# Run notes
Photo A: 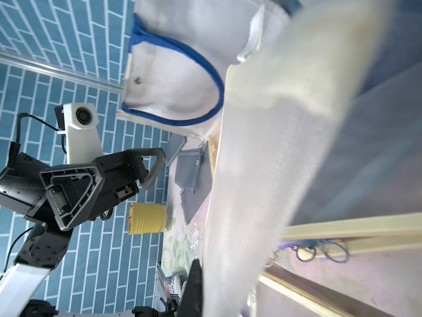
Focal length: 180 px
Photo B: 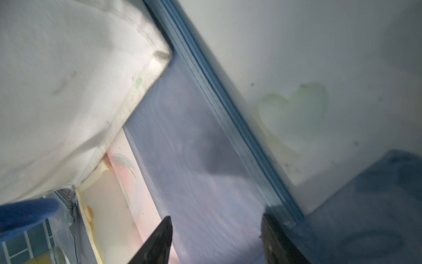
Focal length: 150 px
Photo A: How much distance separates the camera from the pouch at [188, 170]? 59.4 cm
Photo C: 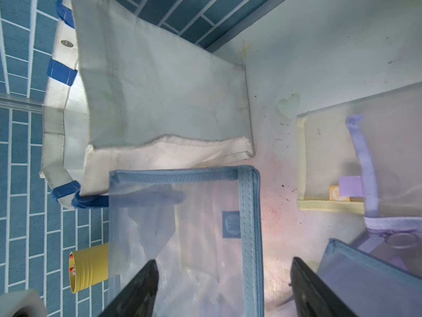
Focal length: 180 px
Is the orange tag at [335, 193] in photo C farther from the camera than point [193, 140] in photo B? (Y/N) Y
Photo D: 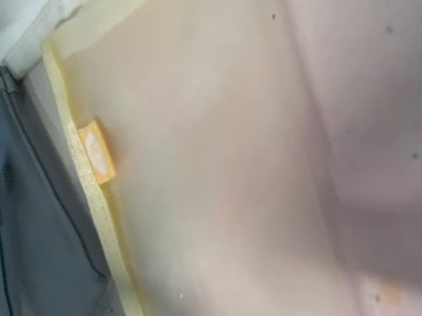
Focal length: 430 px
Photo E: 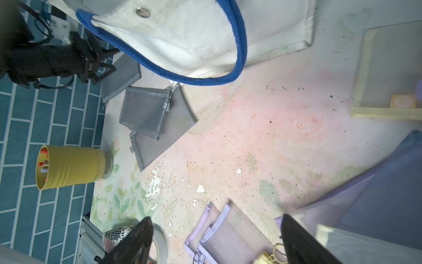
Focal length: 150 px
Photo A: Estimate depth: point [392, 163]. 18.0 cm
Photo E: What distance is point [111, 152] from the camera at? 53.0 cm
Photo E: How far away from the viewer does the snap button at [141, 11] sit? 13.9 cm
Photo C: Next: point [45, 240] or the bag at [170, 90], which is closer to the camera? the bag at [170, 90]
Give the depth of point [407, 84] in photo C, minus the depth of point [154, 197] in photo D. 2.5 cm
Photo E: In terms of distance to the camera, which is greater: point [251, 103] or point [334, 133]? point [251, 103]
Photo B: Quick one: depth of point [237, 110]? 9.0 cm
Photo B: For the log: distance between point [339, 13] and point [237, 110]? 5.9 cm
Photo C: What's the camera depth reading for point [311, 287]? 6.9 cm
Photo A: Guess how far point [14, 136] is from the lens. 59.6 cm
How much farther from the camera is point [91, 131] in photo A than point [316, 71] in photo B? 16.8 cm
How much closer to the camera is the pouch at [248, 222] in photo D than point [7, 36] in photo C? 26.7 cm
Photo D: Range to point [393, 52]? 7.5 cm
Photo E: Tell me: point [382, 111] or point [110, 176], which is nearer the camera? point [382, 111]
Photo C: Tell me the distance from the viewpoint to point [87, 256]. 57.7 cm
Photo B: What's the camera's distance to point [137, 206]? 17.3 cm
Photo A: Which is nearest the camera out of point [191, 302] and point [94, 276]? point [191, 302]
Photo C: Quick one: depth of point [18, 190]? 59.6 cm
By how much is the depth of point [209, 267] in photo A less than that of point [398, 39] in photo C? 10.5 cm
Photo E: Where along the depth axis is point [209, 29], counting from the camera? 17.8 cm
